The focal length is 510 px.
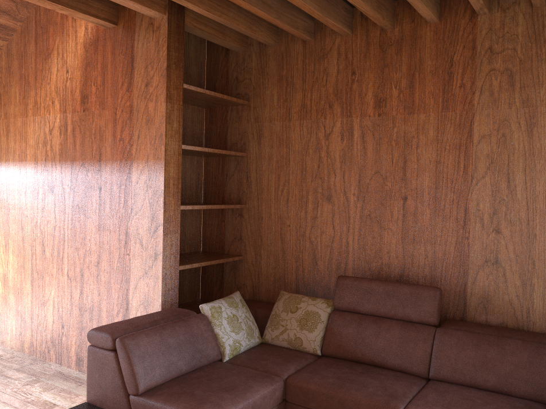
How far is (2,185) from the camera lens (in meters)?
3.96

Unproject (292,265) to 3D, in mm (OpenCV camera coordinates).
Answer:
(134, 427, 3538)

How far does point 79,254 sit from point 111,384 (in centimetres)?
127

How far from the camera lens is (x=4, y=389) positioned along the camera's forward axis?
3.14 metres

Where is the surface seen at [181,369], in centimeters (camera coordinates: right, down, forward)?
(-46, 84, 259)

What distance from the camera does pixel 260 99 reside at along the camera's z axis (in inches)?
144

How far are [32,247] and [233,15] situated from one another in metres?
2.22

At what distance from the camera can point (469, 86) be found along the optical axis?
2889 mm

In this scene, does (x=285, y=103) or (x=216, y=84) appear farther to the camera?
(x=216, y=84)

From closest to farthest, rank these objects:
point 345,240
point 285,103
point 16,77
1. point 345,240
2. point 285,103
3. point 16,77

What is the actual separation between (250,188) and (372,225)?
982 mm

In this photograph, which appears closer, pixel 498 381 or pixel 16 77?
pixel 498 381

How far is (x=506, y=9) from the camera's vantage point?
278 cm

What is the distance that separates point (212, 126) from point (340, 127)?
1.09 m

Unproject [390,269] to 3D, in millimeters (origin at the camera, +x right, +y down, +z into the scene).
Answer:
(732, 403, 3153)

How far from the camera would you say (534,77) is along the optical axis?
2.71m

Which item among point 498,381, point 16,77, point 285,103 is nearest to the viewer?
point 498,381

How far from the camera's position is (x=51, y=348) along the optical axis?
12.0 ft

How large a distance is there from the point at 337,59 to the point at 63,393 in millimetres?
2717

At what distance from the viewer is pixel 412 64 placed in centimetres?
307

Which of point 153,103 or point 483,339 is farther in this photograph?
point 153,103

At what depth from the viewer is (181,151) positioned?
3.15 meters

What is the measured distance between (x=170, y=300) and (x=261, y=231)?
34.2 inches
